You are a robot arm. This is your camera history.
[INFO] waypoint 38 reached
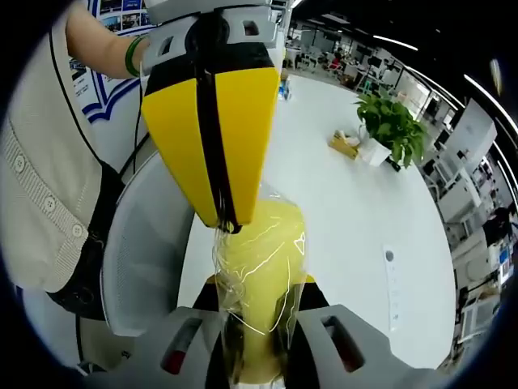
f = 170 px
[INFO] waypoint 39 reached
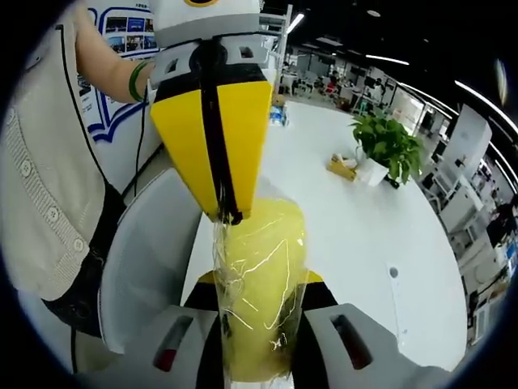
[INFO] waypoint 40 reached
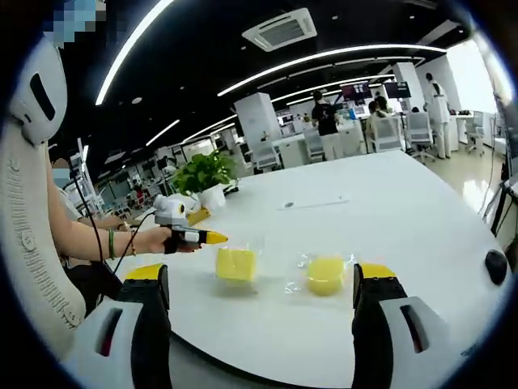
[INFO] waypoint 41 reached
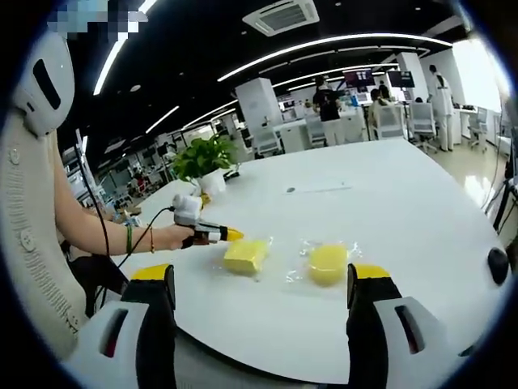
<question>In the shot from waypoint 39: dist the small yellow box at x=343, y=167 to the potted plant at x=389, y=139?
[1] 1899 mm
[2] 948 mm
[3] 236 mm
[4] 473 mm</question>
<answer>[3] 236 mm</answer>
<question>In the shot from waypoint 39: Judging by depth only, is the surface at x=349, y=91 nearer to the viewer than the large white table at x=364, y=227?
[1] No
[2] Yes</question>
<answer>[1] No</answer>
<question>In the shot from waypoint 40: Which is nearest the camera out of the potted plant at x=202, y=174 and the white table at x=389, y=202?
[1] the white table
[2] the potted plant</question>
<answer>[1] the white table</answer>
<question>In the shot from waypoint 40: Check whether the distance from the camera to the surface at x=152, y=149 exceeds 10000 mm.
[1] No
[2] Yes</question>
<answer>[1] No</answer>
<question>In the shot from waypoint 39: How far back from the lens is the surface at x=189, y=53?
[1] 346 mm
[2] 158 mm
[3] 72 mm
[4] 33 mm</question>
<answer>[3] 72 mm</answer>
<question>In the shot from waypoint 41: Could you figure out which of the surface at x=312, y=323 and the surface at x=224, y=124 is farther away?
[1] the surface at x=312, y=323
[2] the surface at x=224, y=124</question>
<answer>[2] the surface at x=224, y=124</answer>
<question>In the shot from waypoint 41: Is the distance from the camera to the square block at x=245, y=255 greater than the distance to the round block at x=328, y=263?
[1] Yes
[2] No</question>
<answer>[1] Yes</answer>
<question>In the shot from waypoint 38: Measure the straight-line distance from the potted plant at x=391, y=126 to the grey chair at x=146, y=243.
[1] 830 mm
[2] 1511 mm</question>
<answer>[1] 830 mm</answer>
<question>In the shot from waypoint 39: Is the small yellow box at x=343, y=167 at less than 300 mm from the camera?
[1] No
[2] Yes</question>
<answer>[1] No</answer>
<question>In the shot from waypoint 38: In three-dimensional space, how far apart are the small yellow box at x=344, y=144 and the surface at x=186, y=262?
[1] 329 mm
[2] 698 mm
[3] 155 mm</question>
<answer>[2] 698 mm</answer>
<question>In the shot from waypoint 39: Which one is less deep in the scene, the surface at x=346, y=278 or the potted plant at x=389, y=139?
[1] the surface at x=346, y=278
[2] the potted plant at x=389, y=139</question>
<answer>[1] the surface at x=346, y=278</answer>
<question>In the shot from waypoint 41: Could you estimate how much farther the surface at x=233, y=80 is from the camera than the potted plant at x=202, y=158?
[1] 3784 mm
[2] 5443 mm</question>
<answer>[1] 3784 mm</answer>
